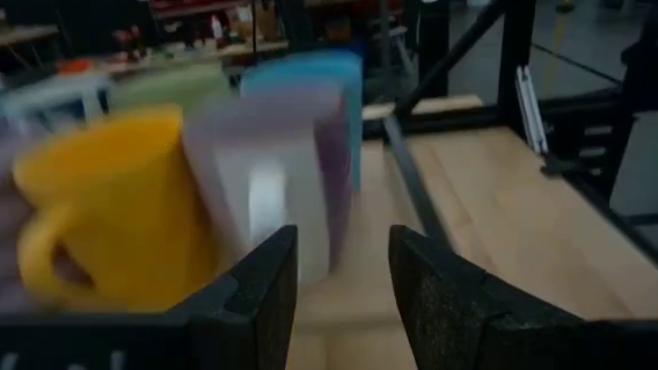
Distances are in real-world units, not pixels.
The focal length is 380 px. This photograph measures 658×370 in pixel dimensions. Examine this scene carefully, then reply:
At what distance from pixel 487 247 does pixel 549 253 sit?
6.4cm

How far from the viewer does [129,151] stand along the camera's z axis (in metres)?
0.234

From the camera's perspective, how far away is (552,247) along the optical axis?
1.410 feet

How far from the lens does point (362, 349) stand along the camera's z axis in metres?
0.336

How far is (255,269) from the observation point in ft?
0.247

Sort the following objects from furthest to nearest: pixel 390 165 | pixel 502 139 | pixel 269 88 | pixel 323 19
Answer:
1. pixel 323 19
2. pixel 502 139
3. pixel 390 165
4. pixel 269 88

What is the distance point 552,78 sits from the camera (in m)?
3.015

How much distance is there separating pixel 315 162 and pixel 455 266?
0.327 ft

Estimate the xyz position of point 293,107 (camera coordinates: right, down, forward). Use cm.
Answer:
(-1.9, -4.2, 20.0)

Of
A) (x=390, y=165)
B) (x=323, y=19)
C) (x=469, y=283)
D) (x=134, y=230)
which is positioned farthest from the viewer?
(x=323, y=19)

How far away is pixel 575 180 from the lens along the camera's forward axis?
538 mm

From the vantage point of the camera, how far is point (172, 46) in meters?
3.144

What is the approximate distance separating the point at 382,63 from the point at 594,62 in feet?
5.979

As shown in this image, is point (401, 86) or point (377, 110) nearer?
point (377, 110)

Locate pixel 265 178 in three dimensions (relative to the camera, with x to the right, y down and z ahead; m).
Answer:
(-0.027, -0.003, 0.158)

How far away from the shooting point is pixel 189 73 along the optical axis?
30.0 centimetres

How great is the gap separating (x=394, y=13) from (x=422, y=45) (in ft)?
4.131

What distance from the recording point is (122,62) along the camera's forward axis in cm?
287.9

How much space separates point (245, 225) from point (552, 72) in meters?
3.620

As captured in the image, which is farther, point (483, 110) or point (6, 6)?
point (6, 6)

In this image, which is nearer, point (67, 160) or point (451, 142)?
point (67, 160)

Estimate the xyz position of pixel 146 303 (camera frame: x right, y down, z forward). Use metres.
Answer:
(-0.105, 0.068, 0.211)

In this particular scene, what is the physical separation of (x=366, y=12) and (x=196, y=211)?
2.919 m
